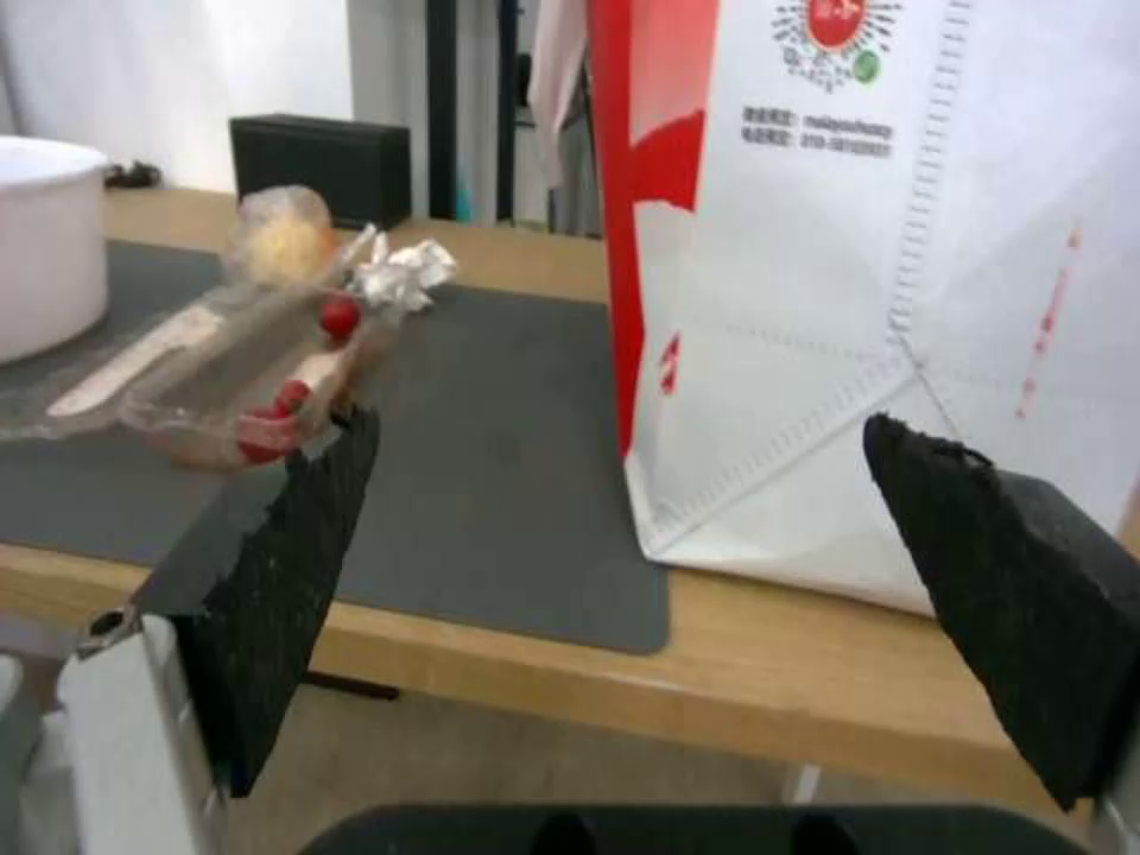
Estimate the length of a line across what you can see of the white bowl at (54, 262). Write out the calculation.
Real size: about 16.3 cm
Endpoints: (54, 141), (54, 344)
Size in pixels = 344 - 141 = 203 px
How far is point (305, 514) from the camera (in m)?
0.11
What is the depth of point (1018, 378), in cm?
24.1
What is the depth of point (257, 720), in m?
0.09
